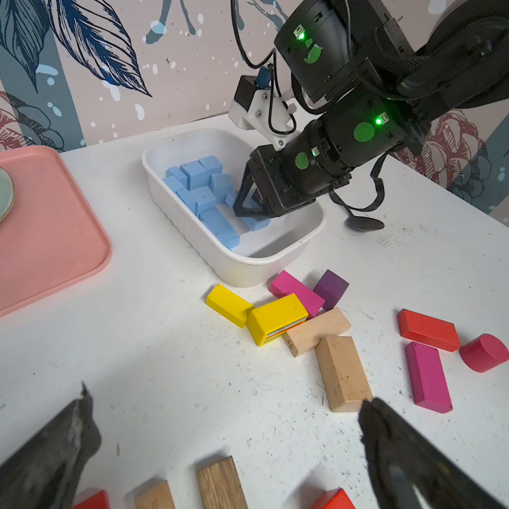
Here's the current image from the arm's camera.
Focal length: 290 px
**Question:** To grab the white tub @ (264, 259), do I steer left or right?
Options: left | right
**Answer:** right

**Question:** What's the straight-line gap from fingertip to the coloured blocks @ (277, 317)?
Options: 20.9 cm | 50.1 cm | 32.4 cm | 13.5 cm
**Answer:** 20.9 cm

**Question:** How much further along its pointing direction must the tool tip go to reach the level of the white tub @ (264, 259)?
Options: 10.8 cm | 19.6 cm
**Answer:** 19.6 cm

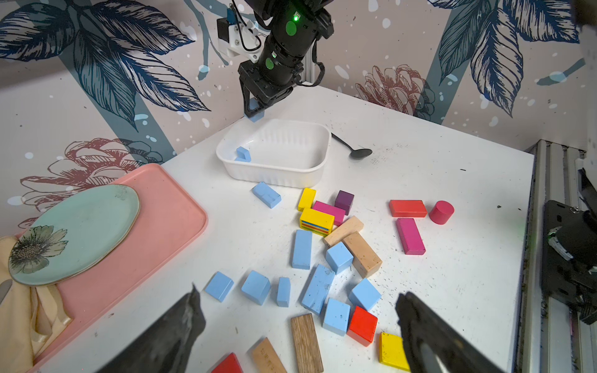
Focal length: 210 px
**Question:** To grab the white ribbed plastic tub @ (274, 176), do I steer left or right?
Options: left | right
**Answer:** left

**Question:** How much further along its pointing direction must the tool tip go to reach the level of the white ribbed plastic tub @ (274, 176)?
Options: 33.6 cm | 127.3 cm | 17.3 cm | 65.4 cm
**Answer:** 33.6 cm

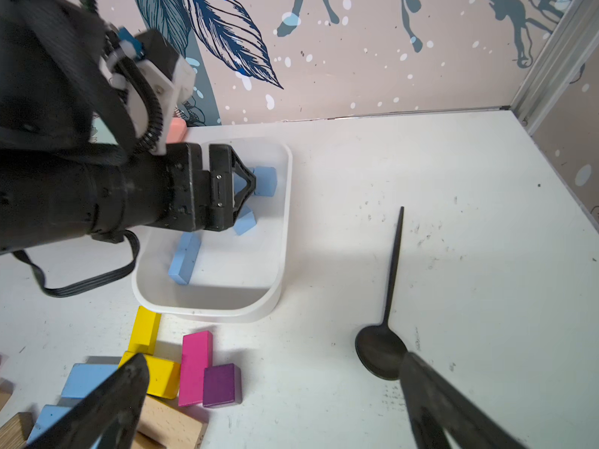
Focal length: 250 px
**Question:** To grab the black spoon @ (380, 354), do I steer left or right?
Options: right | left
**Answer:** right

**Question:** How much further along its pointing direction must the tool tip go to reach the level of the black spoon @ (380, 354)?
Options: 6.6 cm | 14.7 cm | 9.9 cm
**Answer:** 9.9 cm

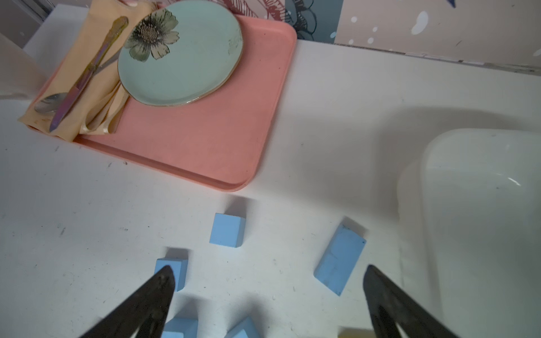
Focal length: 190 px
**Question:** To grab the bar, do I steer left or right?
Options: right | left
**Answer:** right

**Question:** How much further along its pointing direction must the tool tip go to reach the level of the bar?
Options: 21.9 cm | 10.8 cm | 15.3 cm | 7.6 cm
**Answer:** 7.6 cm

